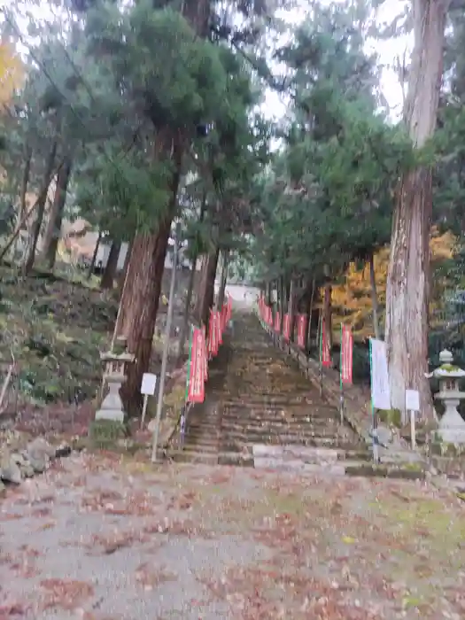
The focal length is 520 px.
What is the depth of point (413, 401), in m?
8.020
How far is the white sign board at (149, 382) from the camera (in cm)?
792.6
